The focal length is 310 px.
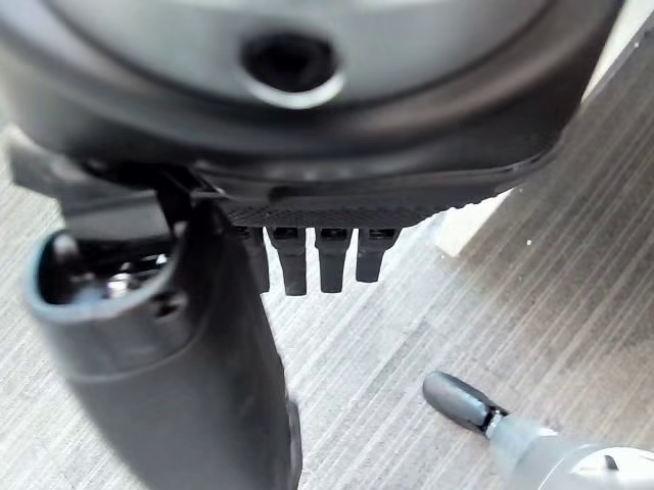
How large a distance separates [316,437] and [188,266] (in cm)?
56.7

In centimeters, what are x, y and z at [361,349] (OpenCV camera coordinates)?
(6.2, 16.5, 54.3)

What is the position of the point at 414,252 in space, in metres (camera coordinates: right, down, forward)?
(0.161, -0.006, 0.562)

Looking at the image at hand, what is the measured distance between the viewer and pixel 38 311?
0.050m

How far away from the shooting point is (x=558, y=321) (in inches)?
20.68

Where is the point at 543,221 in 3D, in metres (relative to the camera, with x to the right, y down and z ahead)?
(0.389, -0.063, 0.553)

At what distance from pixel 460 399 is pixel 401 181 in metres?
0.527

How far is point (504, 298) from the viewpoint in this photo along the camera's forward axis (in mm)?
538

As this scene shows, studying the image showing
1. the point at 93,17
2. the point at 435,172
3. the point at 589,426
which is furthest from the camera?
the point at 589,426

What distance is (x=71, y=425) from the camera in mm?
555

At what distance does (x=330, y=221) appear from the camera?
9.6cm

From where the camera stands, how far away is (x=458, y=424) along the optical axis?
1.655 ft

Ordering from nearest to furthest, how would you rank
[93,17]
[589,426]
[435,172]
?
1. [93,17]
2. [435,172]
3. [589,426]

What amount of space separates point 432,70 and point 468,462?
0.632m

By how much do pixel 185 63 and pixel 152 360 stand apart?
47mm

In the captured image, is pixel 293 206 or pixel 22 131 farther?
pixel 293 206

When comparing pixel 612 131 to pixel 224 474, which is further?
pixel 612 131

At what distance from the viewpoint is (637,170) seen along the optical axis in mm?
557

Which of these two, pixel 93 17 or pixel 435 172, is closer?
pixel 93 17

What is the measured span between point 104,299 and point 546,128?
0.287 ft

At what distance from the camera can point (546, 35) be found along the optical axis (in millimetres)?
47

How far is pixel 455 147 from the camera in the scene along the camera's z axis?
0.060 meters

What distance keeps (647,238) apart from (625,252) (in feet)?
0.162
